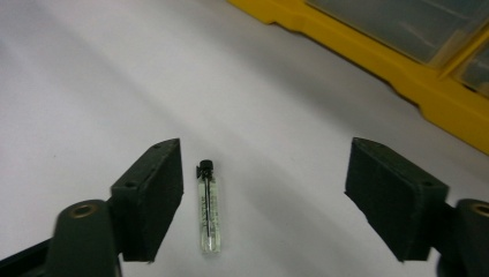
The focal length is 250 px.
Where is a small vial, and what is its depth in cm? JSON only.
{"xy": [208, 188], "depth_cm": 14.1}
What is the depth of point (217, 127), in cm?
16.7
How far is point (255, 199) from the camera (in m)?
0.145
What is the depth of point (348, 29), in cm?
17.6
